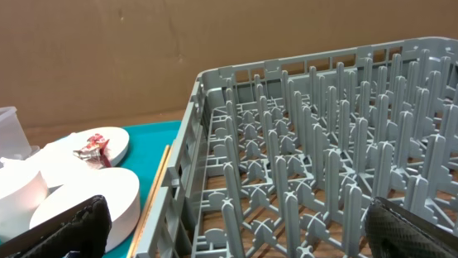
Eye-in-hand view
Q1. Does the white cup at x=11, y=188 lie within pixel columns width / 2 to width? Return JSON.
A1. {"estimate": "no"}

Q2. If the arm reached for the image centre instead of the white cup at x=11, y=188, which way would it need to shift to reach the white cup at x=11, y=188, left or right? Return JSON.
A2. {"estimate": "left"}

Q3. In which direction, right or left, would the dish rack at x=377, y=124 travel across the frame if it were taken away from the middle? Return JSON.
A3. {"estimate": "right"}

